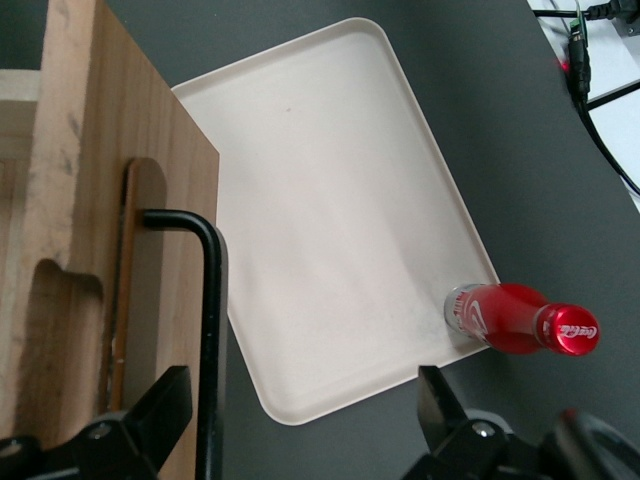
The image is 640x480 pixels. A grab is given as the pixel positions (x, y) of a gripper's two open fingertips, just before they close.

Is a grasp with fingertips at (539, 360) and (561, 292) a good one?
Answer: Yes

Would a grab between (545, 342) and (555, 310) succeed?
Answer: No

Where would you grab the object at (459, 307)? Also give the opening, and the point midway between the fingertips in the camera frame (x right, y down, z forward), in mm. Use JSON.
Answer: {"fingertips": [[526, 363], [550, 281]], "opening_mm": 56, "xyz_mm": [140, 53, 250]}

